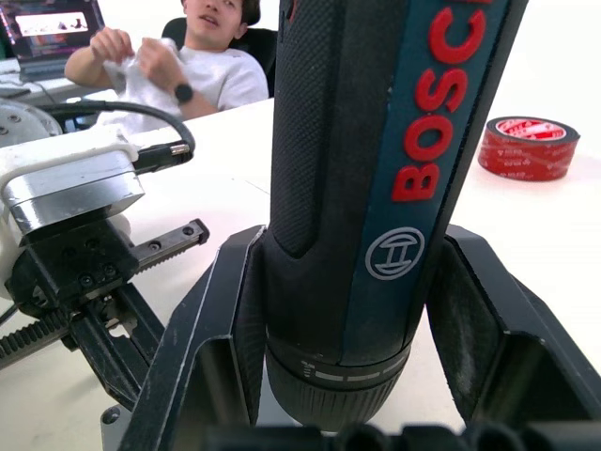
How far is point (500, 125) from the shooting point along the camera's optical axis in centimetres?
47.6

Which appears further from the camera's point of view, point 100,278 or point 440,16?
point 100,278

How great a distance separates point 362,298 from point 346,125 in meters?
0.032

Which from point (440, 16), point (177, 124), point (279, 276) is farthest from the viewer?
point (177, 124)

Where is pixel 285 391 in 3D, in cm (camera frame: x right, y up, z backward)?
(-0.3, -4.2, -9.2)

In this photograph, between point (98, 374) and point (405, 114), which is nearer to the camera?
point (405, 114)

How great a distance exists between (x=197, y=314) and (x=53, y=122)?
0.175 m

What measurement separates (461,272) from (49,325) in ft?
0.507

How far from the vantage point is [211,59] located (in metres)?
0.971

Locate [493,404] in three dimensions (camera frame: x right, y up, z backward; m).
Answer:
(0.034, -0.031, -0.063)

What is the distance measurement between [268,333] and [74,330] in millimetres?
95

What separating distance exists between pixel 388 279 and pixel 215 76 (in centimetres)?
99.6

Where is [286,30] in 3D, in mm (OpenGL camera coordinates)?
(-2, 32, -60)

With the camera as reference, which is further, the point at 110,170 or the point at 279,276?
the point at 110,170

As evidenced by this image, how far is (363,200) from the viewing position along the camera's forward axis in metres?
0.060

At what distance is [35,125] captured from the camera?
0.176 metres

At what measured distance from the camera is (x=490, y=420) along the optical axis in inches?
2.54

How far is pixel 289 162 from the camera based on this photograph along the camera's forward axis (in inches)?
2.56

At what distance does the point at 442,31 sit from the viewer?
2.05 inches

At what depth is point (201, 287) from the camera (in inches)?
2.71

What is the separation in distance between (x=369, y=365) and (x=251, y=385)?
1.07 inches

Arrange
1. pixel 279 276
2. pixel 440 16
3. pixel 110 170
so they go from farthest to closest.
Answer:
pixel 110 170
pixel 279 276
pixel 440 16

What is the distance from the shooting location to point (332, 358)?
0.258 ft
